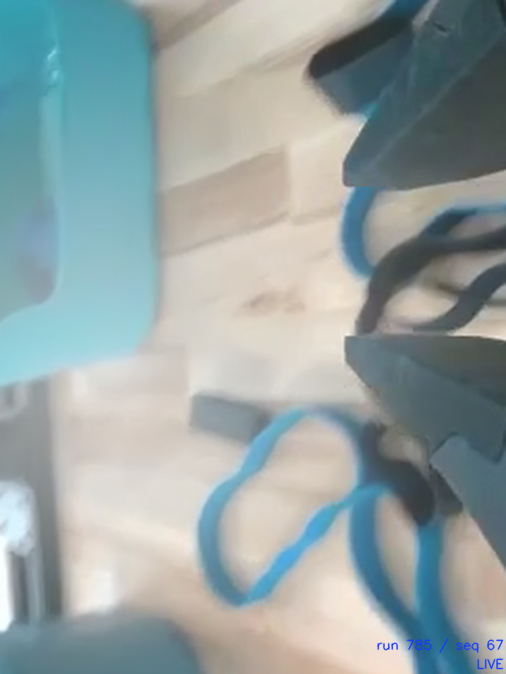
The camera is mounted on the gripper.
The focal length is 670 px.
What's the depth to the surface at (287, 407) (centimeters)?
Approximately 35.6cm
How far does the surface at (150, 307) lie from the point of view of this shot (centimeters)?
Approximately 43.5cm
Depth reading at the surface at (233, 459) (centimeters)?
Approximately 39.3cm
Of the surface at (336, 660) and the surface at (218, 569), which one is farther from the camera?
The surface at (218, 569)
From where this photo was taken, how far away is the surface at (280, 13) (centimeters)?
Approximately 34.2cm
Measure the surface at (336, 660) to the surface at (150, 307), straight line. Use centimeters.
Approximately 23.1cm
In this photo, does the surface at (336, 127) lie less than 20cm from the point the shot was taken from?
No
